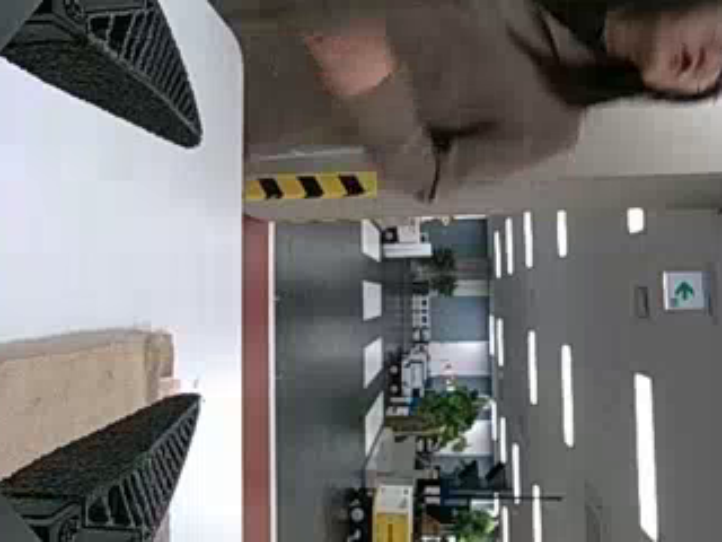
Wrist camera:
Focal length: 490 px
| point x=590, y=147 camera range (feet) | 6.6 |
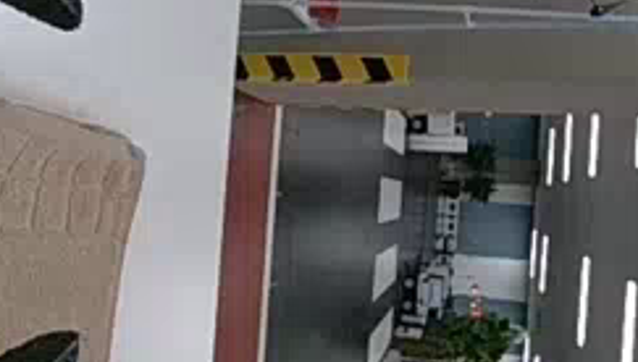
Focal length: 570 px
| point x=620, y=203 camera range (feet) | 21.4 |
